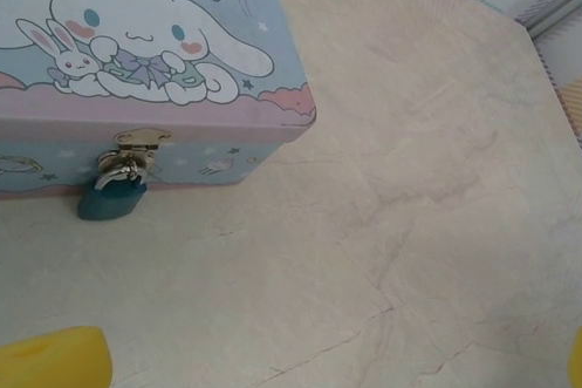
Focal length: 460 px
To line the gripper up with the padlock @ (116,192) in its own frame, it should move 9.8 centimeters to the left and 2.3 centimeters down.
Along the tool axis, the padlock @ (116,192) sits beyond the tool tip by 11.2 centimeters.
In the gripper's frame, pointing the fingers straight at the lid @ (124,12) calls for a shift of 8.6 centimeters to the left and 5.1 centimeters up.
